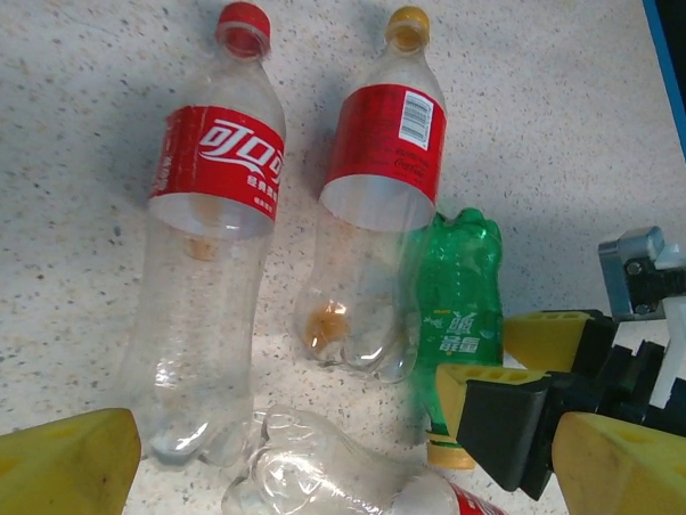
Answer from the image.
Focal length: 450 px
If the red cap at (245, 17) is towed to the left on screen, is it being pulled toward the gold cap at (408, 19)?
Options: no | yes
no
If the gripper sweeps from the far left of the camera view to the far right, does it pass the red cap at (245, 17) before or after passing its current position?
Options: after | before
before
